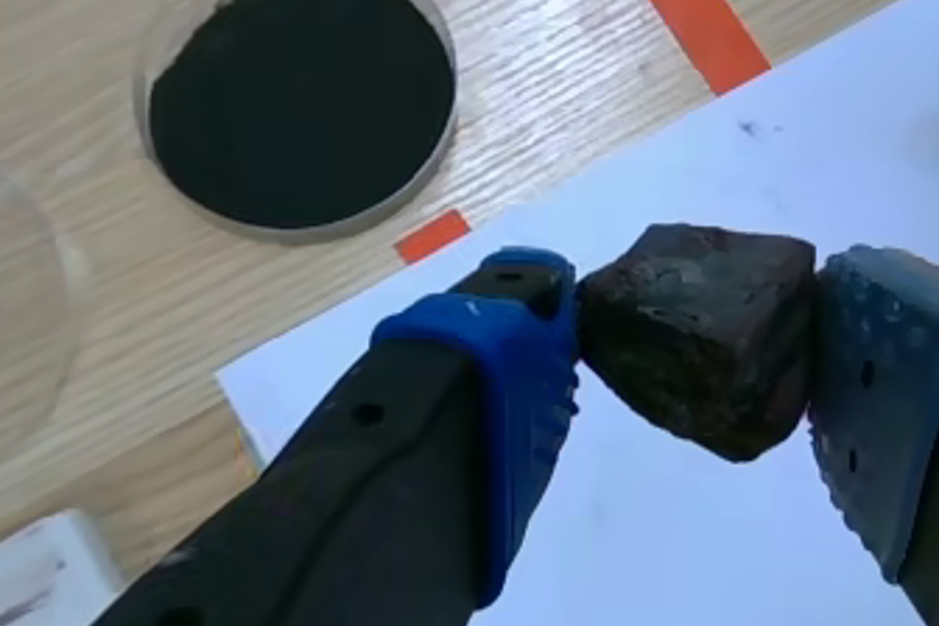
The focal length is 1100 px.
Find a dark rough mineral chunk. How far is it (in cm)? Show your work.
Location: (700, 319)
Edge pixels: (579, 332), (813, 350)
Apparent size = sqrt((813 - 579)^2 + (350 - 332)^2) = 235 px
Physical size: about 3.0 cm
Depth = focal length * physical size / apparent size = 1100 * 3.0 / 235 = 14.0 cm
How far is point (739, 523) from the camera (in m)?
0.289
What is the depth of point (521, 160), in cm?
31.2
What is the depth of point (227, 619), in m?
0.078
